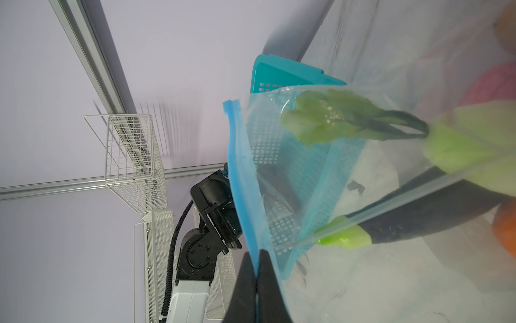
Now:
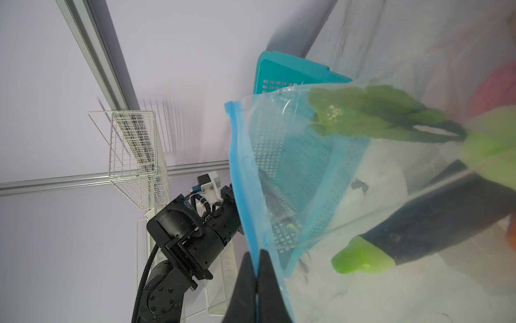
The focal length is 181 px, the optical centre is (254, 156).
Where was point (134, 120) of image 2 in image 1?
[130, 124]
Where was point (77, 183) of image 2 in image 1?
[73, 187]
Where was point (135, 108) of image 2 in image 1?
[132, 111]
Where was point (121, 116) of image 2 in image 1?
[118, 119]
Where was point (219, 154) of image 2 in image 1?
[216, 157]
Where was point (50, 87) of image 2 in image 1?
[45, 91]
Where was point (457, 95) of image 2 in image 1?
[448, 97]
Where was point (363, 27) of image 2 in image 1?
[357, 31]
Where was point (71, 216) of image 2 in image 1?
[66, 221]
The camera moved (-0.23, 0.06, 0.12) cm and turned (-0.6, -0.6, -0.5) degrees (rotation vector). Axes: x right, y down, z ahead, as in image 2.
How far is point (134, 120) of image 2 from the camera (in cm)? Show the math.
Same point in image 1: (130, 124)
Lens distortion: small
With the camera's turn undone = (130, 124) rotated by (0.6, 0.6, 0.5) degrees = (133, 121)
Disparity in x = 133 − 134 = -1 px, too small to triangulate
Estimated depth ≈ 42.9 cm
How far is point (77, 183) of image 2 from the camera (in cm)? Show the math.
Same point in image 1: (73, 187)
Lens distortion: small
With the camera's turn undone = (73, 187) rotated by (0.6, 0.6, 0.5) degrees = (77, 183)
Disparity in x = 77 − 77 = 0 px, too small to triangulate
Estimated depth ≈ 63.7 cm
